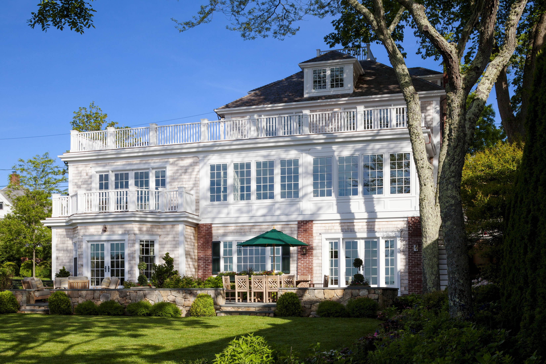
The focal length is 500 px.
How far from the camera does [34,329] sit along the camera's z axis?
10805mm

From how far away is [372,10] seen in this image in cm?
2088

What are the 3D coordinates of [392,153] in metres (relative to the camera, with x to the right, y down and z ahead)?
(4.39, -1.04, 18.39)

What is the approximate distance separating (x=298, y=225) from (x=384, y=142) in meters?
4.51

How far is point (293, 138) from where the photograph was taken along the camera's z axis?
19.3 metres

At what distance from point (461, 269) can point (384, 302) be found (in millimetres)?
5708

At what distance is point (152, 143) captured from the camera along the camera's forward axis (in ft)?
69.4

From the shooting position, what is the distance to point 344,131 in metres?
19.2

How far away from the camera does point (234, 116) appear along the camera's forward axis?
76.8ft

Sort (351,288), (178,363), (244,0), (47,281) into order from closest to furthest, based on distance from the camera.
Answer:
(178,363), (351,288), (244,0), (47,281)

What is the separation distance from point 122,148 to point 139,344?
13.7m

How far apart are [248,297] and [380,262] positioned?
5476mm

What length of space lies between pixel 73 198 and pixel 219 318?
1063 cm

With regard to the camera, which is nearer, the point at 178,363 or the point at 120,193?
the point at 178,363

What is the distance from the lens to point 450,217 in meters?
8.12

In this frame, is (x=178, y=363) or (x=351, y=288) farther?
(x=351, y=288)

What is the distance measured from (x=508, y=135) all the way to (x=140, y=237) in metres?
15.1

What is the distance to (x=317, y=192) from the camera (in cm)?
1917

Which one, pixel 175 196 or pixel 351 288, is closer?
pixel 351 288

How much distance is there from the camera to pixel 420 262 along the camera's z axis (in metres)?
17.5

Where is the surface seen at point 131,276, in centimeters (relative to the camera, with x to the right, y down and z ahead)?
(-535, 354, 1880)

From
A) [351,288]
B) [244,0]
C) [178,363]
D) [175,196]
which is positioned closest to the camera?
[178,363]

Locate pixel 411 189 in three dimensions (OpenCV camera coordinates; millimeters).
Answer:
(4991, 260, 17984)
